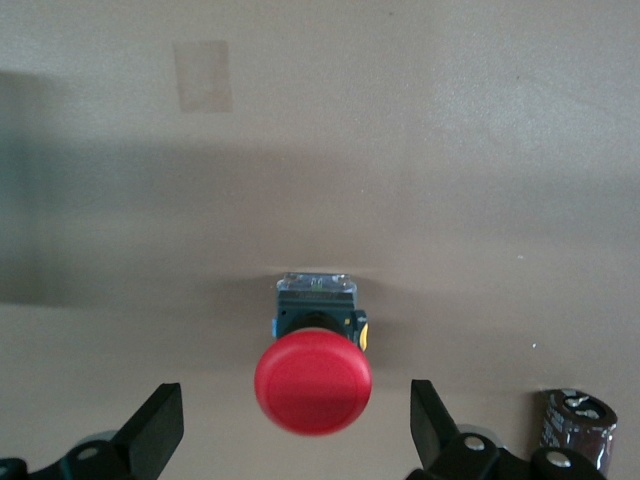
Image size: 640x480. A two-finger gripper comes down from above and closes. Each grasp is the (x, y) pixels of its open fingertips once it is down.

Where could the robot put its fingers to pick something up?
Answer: [[235, 342], [390, 346]]

